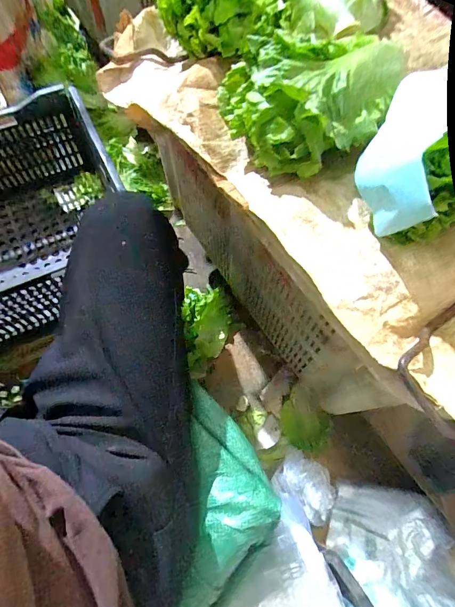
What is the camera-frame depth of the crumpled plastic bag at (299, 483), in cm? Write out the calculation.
Edge pixels: (278, 467), (329, 518)
Actual size parallel to the image plane ≈ 13.9 cm
Apparent size = sqrt((329 - 278)^2 + (518 - 467)^2) = 72 px
Focal length ≈ 350 px
Depth = focal length * actual size / apparent size = 350 * 13.9 / 72 = 67.6 cm
